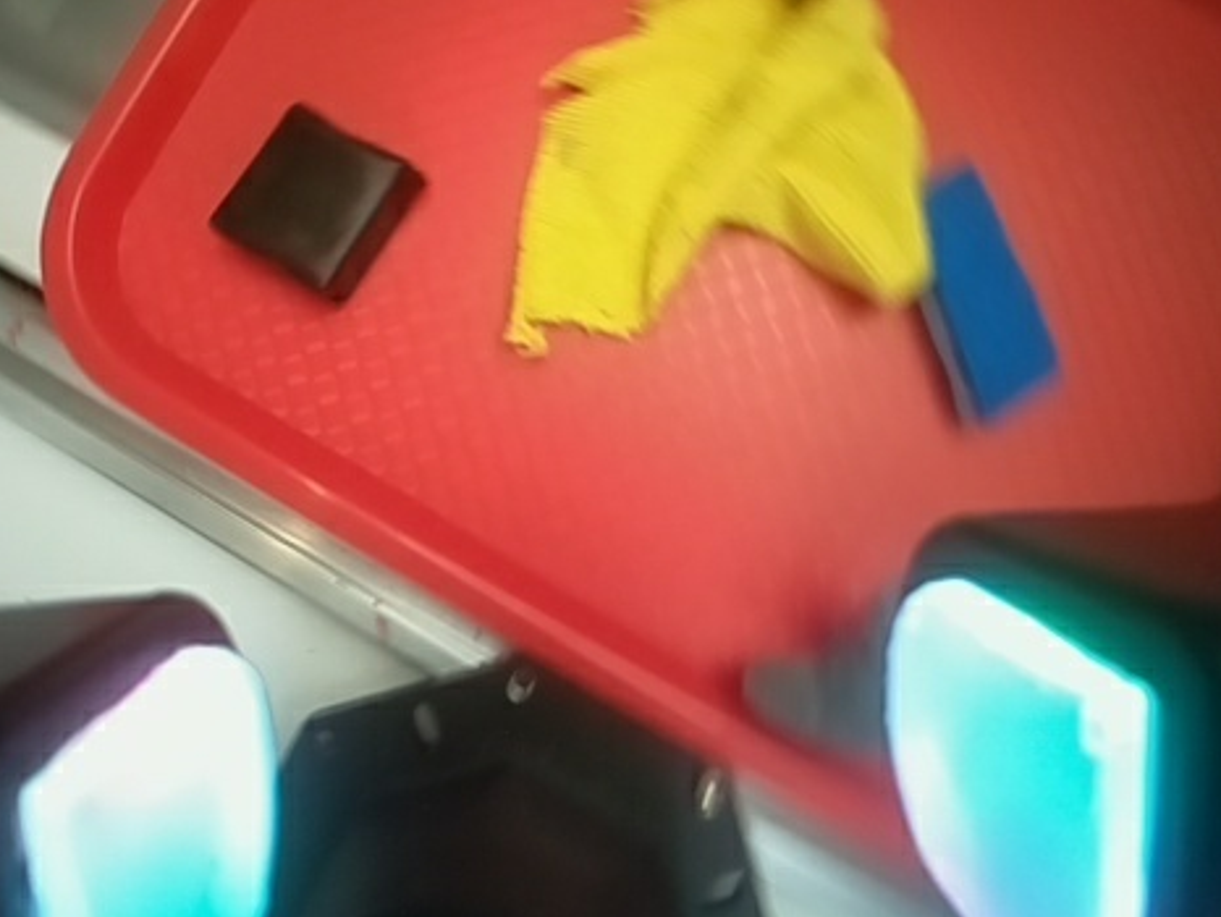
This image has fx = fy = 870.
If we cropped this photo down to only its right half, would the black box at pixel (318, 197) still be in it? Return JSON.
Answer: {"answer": "no"}
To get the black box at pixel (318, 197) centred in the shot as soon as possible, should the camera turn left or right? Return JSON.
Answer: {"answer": "left"}
